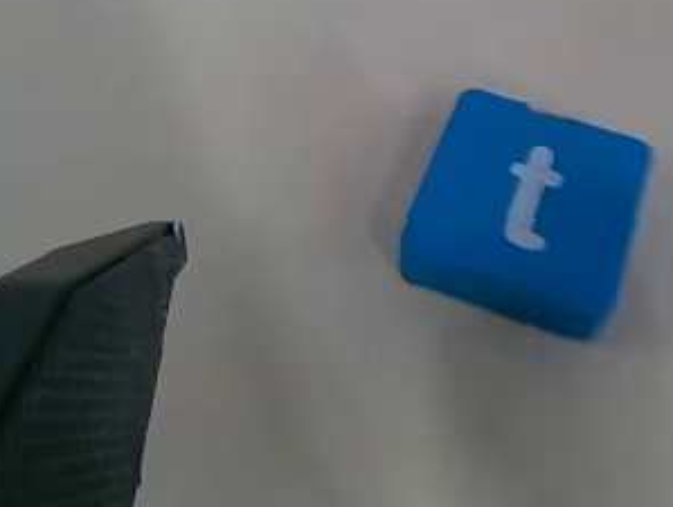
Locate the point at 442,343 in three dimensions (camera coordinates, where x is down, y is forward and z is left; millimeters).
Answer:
(13, 132, -16)

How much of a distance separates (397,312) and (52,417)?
69 mm

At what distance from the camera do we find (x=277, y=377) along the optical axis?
5.13 inches

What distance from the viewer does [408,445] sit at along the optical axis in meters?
0.125

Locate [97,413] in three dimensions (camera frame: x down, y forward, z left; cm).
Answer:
(1.4, 8.2, 2.1)

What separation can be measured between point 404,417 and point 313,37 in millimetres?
71

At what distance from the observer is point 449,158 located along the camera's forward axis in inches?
5.31

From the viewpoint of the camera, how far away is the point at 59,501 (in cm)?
7.4

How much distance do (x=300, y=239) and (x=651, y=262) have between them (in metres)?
0.055

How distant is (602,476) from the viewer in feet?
0.395

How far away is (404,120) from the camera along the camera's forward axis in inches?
5.88

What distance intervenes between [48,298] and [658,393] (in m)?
0.086

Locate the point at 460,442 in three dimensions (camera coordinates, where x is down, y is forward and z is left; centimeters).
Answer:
(2.6, 12.5, -1.7)

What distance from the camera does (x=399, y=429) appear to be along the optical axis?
0.415 feet

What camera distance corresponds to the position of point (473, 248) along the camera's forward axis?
0.421 feet

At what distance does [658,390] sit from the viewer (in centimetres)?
12.5

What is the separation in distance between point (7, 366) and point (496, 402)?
75mm
